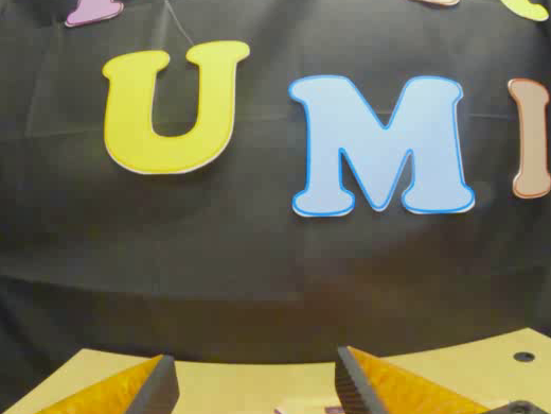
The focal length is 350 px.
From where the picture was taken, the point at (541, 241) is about 67.5 cm away.
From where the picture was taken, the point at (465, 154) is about 67.2 cm away.
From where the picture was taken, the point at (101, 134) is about 70.6 cm away.
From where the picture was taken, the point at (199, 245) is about 68.4 cm away.
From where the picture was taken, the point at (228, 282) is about 68.0 cm away.
